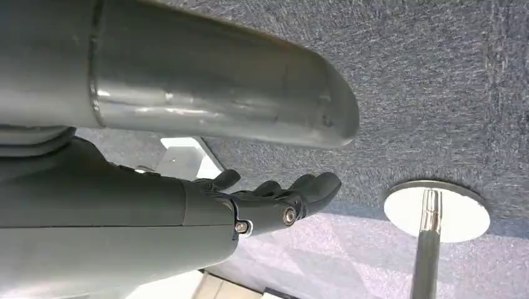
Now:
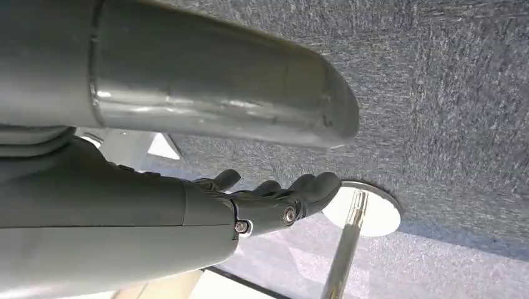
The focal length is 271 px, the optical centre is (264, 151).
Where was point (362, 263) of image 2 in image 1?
[444, 276]
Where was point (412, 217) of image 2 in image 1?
[505, 215]
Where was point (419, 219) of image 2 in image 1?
[515, 217]
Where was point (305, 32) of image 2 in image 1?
[348, 21]
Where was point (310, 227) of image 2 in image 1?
[375, 238]
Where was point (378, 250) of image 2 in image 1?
[462, 258]
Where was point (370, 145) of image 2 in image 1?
[440, 135]
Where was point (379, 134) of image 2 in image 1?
[449, 120]
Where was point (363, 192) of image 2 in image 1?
[436, 191]
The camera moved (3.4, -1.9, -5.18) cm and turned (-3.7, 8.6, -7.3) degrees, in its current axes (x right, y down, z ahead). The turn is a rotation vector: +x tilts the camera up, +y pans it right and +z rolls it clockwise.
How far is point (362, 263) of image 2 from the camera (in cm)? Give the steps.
In image 1: (444, 276)
Lens distortion: small
Without the rotation = (444, 276) rotated by (3.7, -8.6, 7.3) degrees = (373, 264)
Disparity in x = 373 - 362 = 11 px
Pixels from centre = 373 - 264 = 109 px
Depth = (focal length * move right - pixels from centre * move ahead) / disparity = (271 * 3.4 - 109 * (-5.18)) / 11 = (921.4 - (-564.62)) / 11 = 1486.02 / 11 = 135.1 cm
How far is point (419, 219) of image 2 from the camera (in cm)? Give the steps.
In image 1: (515, 217)
Lens distortion: small
Without the rotation = (515, 217) rotated by (3.7, -8.6, 7.3) degrees = (438, 217)
Disparity in x = 438 - 419 = 19 px
Pixels from centre = 438 - 264 = 174 px
Depth = (focal length * move right - pixels from centre * move ahead) / disparity = (271 * 3.4 - 174 * (-5.18)) / 19 = (921.4 - (-901.32)) / 19 = 1822.72 / 19 = 95.9 cm
